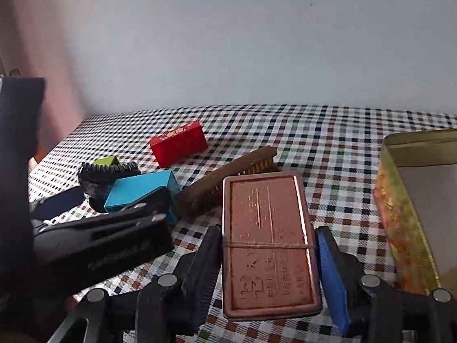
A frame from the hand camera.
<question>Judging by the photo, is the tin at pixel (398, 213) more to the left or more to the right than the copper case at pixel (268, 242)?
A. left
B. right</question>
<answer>B</answer>
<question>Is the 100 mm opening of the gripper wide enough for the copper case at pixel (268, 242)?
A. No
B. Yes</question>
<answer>B</answer>
